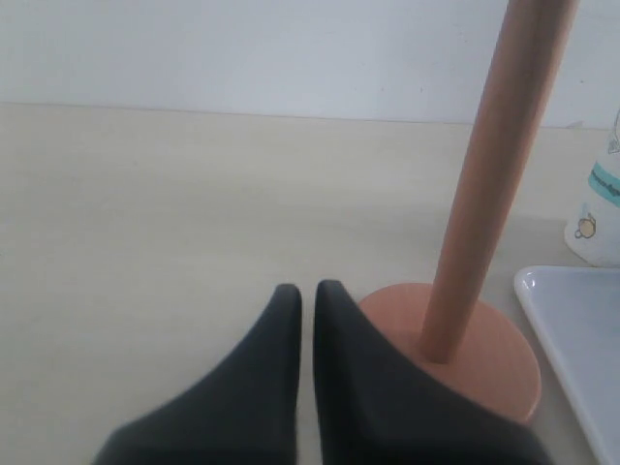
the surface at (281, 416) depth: 2.4in
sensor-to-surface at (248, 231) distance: 17.9in
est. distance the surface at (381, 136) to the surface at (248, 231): 10.7in
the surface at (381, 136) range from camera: 25.3in
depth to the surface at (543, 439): 11.4in
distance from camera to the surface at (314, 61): 25.1in
